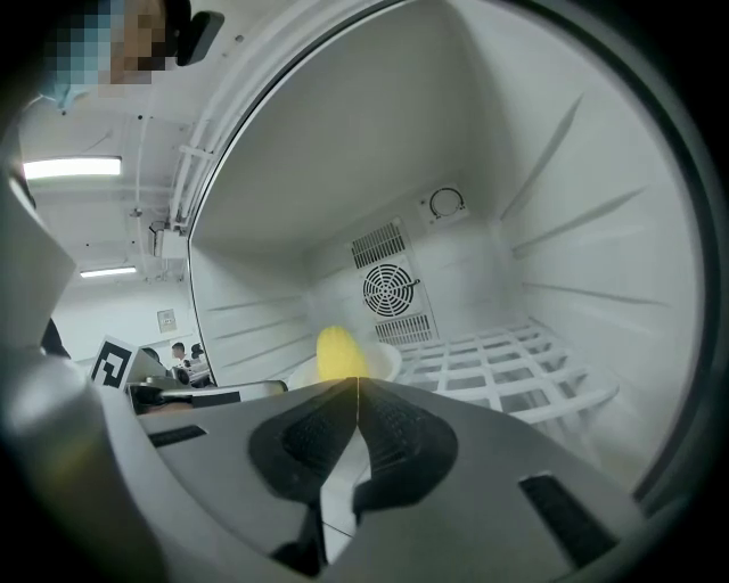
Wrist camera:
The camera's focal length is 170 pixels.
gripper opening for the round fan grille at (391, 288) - 81 mm
